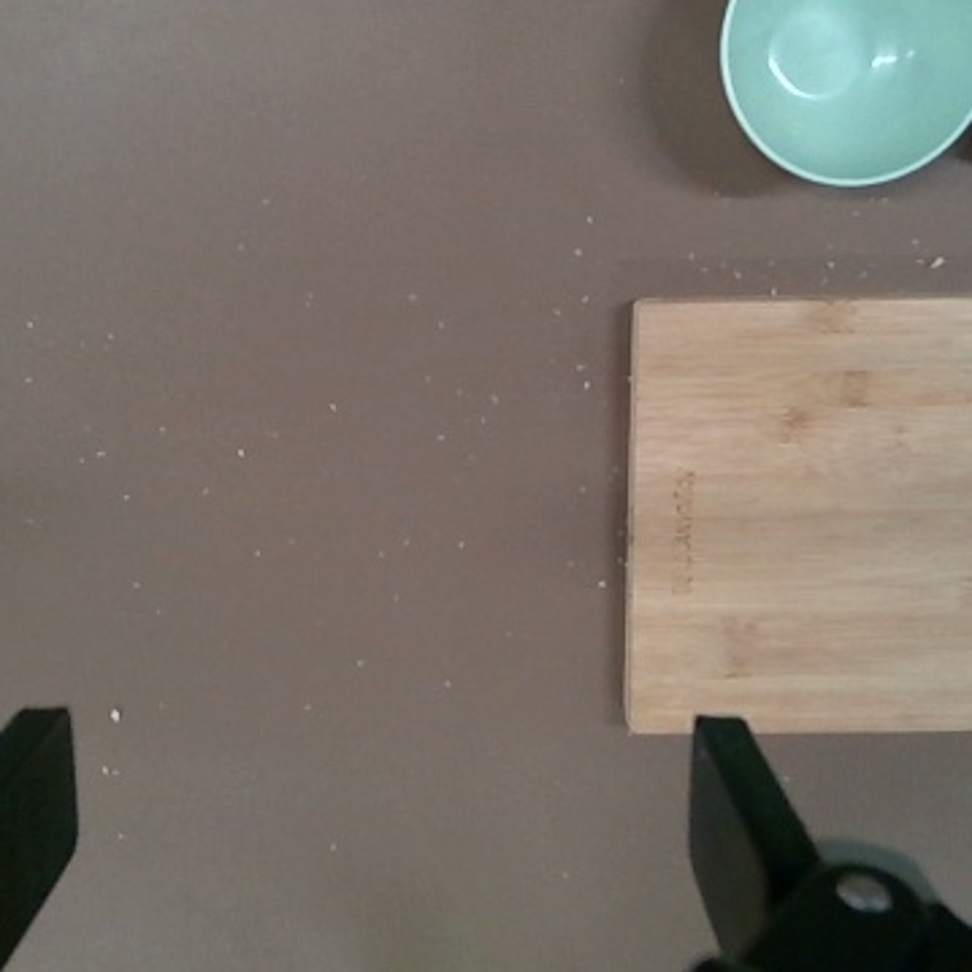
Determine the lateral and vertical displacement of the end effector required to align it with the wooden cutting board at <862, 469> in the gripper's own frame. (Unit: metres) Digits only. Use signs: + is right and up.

[+0.22, -0.04]

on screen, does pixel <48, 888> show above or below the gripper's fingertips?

below

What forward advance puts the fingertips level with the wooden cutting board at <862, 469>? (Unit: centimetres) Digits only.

36

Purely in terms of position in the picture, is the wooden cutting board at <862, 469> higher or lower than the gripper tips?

higher

